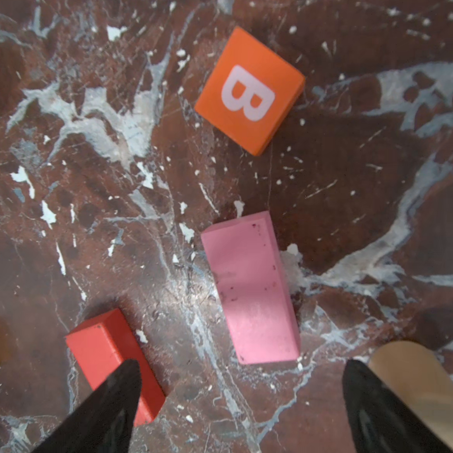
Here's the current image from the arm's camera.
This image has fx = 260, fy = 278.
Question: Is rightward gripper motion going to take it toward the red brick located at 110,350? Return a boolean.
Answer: False

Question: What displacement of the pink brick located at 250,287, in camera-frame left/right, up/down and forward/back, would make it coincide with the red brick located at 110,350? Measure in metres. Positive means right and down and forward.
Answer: [-0.073, 0.037, 0.027]

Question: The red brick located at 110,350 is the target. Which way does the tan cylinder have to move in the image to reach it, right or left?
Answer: left

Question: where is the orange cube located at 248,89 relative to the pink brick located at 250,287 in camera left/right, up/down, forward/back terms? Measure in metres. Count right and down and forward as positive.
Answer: [-0.002, -0.070, -0.019]

